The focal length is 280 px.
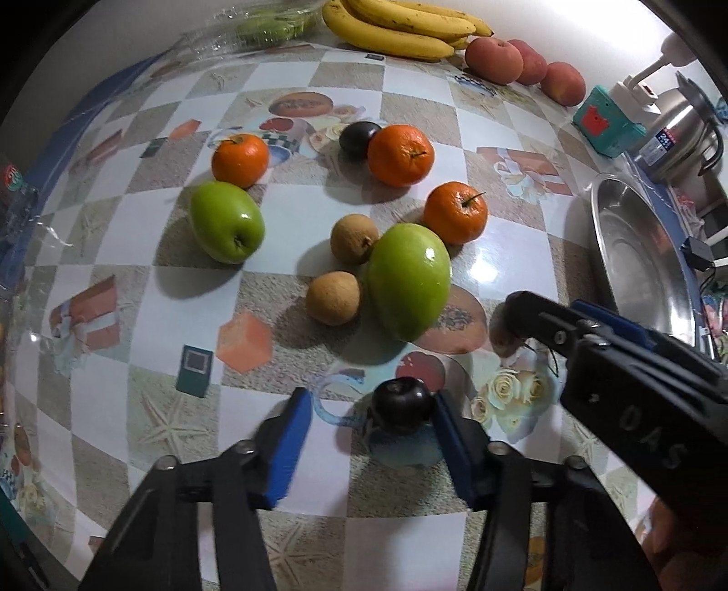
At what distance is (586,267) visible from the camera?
0.17m

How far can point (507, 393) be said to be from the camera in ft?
0.46

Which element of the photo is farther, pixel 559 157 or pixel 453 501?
pixel 559 157

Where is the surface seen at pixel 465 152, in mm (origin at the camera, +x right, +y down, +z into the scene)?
(74, -129, 178)

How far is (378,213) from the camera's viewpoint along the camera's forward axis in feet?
0.51

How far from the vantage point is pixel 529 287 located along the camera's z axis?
0.521ft

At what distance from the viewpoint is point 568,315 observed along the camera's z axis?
0.318 ft

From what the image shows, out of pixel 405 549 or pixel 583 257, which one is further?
pixel 583 257

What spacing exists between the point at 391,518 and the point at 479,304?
0.417 ft

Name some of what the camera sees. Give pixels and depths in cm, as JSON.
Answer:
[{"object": "dark cherry", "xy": [401, 405], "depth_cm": 11.1}]

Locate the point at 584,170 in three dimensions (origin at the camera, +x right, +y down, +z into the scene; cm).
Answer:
(23.8, -16.4, 20.5)

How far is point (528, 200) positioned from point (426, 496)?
214 mm

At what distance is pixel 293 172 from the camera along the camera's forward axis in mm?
158

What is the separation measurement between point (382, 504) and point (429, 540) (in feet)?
0.13

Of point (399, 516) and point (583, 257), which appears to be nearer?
point (399, 516)

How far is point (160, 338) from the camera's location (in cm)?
12.3

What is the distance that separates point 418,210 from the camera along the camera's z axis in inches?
6.34

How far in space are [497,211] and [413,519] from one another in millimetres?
199
